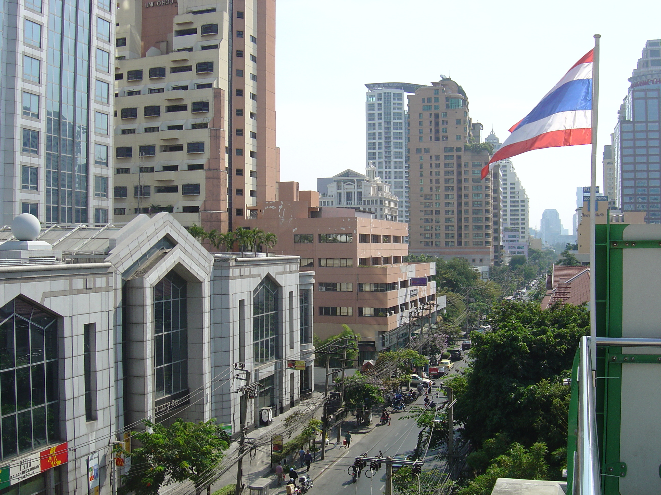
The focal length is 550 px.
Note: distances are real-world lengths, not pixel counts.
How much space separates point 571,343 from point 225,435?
17.9 meters

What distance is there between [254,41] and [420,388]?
53.3 meters

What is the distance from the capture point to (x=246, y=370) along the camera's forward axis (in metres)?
34.5

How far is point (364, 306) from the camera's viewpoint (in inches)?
2434

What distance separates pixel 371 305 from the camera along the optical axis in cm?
6156

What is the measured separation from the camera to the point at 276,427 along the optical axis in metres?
38.2

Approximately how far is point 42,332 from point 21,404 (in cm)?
282

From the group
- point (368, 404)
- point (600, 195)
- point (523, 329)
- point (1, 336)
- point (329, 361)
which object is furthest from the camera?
point (600, 195)

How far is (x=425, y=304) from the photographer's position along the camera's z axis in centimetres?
7281

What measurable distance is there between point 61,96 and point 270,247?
27517 millimetres

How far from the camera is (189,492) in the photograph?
1058 inches

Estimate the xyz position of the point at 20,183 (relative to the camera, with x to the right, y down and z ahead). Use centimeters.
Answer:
(-2645, -543, 4700)

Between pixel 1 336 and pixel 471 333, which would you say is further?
pixel 471 333

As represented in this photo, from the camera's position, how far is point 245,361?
36281 millimetres

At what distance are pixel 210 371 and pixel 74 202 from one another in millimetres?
28683

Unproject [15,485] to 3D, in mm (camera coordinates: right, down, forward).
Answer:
(-11924, 9002, 20828)

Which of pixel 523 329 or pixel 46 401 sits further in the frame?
pixel 523 329

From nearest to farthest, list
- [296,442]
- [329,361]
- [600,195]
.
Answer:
[296,442] < [329,361] < [600,195]

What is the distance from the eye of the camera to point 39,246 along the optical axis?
23.8 metres

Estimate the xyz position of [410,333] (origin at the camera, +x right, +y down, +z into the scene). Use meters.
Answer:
(9.81, 10.52, 67.12)

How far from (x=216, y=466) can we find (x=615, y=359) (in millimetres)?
21048

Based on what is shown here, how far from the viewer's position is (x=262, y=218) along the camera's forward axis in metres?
67.6
